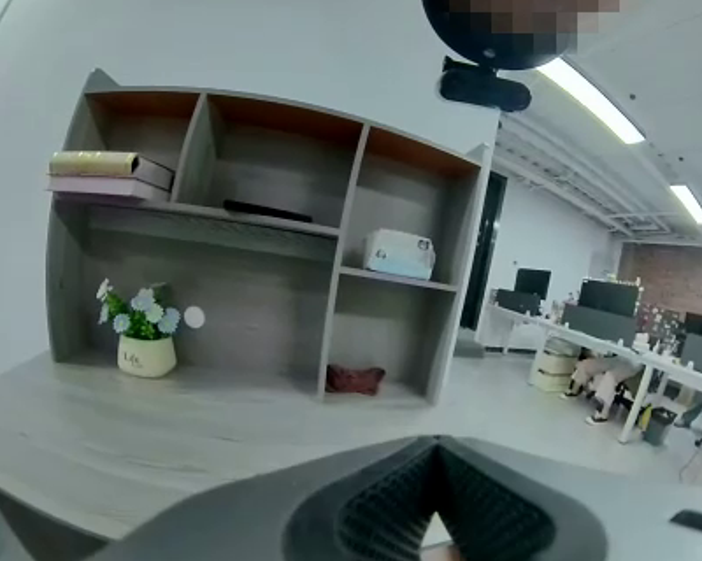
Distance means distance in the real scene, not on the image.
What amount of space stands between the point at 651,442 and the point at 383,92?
2787 mm

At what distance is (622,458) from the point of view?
2.934 ft

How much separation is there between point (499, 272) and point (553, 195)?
5.302 ft

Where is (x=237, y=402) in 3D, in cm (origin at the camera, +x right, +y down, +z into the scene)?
(-21.9, 21.6, 46.8)

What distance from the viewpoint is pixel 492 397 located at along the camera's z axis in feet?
6.268

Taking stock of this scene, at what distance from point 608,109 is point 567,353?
223.0 centimetres

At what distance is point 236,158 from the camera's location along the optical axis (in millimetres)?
555

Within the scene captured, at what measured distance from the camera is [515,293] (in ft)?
9.149

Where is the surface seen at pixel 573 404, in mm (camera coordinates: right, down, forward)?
(2033, 1169, 1718)

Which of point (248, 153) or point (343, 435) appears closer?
point (343, 435)

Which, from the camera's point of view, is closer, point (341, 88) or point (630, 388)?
point (341, 88)

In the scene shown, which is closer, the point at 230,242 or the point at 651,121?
the point at 230,242

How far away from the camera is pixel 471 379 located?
7.439ft

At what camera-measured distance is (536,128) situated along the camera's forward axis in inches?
82.05

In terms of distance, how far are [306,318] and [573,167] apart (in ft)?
11.612

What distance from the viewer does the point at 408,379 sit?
0.625m

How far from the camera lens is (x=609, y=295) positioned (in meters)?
1.539

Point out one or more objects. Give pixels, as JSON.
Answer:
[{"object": "counter", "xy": [132, 449]}]
